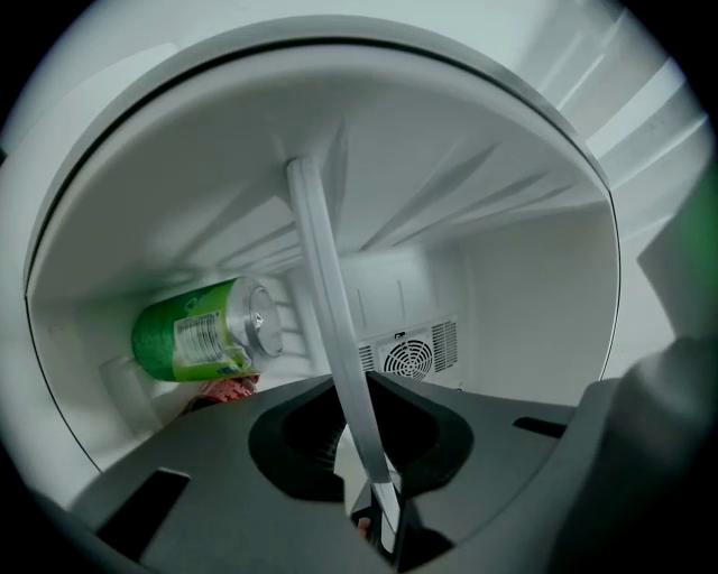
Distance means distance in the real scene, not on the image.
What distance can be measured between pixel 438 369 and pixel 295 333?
0.237 meters

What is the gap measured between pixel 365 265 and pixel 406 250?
6.3 cm

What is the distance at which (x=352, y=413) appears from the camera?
6.3 centimetres

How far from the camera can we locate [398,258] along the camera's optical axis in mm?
229

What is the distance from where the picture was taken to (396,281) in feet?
0.758

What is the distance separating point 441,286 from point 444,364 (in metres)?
0.137

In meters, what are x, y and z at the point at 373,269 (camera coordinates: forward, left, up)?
(0.224, -0.019, 0.027)

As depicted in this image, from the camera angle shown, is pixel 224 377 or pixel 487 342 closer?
pixel 224 377

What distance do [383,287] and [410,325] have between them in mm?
71

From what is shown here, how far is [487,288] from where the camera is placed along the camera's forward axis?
8.73 inches

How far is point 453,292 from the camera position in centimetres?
24.9

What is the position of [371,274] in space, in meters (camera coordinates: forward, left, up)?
(0.224, -0.018, 0.021)

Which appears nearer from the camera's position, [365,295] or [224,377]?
[224,377]

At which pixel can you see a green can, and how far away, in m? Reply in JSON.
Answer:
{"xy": [202, 329], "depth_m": 0.069}

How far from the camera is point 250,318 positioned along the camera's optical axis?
85 mm

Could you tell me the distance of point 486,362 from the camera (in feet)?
0.781

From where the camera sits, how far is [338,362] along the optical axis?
6.1 cm

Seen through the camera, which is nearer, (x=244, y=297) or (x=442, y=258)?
(x=244, y=297)
